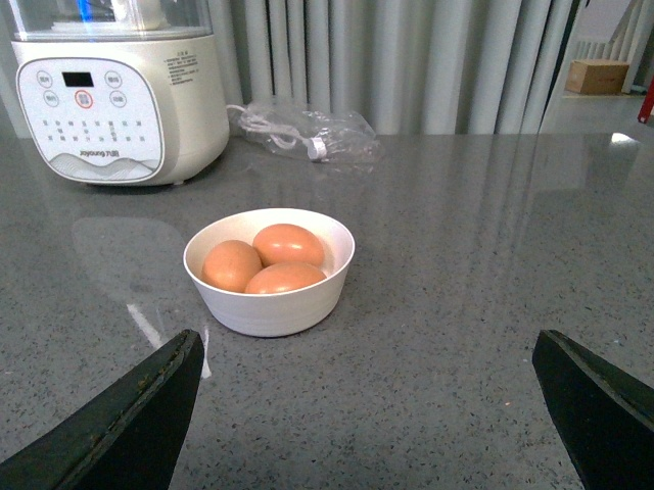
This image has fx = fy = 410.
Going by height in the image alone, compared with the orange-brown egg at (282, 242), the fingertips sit lower.
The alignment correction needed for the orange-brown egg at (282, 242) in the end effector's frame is 0.042 meters left and 0.077 meters down.
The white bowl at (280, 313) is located 0.152 meters from the end effector's fingertips.
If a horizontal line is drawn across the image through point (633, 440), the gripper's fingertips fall above it.
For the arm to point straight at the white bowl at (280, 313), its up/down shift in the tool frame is 0.087 meters down.
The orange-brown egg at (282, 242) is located 0.208 meters from the end effector's fingertips.
